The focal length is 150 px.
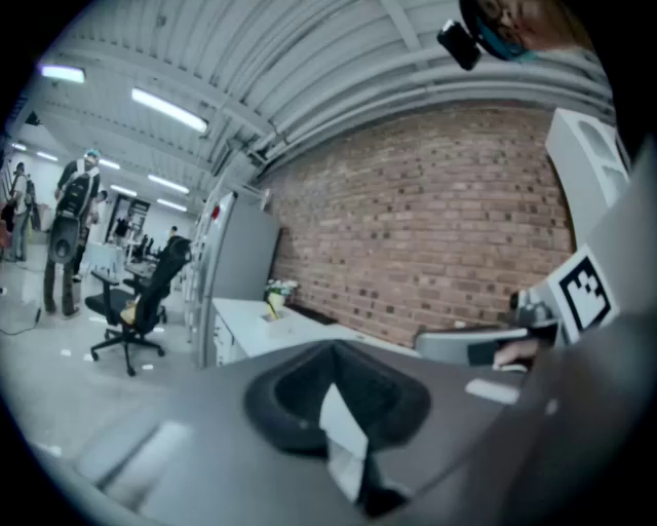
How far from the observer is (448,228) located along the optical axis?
0.648 metres

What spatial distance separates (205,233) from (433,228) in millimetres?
1893

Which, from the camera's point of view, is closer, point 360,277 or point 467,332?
point 467,332

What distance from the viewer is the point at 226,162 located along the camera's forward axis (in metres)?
2.097

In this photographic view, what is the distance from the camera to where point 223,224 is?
102.4cm

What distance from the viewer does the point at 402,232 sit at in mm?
792

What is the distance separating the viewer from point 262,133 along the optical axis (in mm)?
1569

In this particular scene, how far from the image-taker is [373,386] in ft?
0.206

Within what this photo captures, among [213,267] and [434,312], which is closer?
[434,312]

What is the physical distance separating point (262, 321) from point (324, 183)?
120.2 cm

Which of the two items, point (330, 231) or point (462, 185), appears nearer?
point (462, 185)

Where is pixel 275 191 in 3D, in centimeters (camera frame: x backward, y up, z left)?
(-185.4, 93.4, 70.7)

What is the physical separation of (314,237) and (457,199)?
0.975 metres

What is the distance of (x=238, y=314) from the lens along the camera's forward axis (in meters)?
0.679

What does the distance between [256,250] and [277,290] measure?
45.7cm

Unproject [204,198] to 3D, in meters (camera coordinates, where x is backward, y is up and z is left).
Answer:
(-3.555, 1.855, 3.603)

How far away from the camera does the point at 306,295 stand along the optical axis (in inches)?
44.53

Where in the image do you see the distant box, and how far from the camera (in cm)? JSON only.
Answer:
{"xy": [272, 312], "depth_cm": 61.0}
